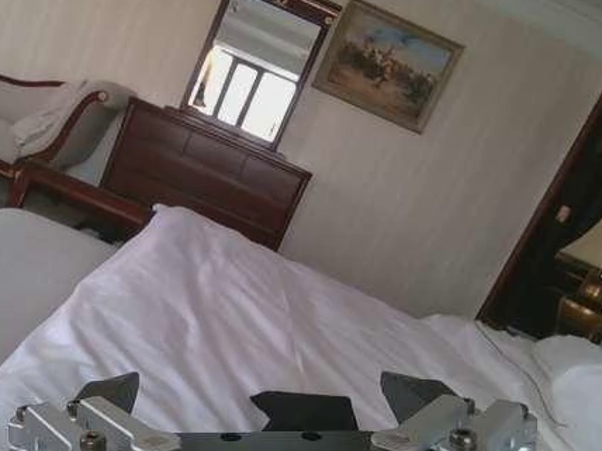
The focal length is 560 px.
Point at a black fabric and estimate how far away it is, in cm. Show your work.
Pixel: (289, 410)
Opposite edges: (262, 410), (352, 410)
Apparent size = 352 - 262 = 90 px
Actual size ≈ 12.1 cm
Depth = focal length × actual size / apparent size = 560 × 12.1 / 90 = 75.3 cm
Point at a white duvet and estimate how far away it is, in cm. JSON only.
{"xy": [220, 321], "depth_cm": 103.4}
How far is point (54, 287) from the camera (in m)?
1.277
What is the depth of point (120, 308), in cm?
89.6
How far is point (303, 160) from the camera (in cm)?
371.1
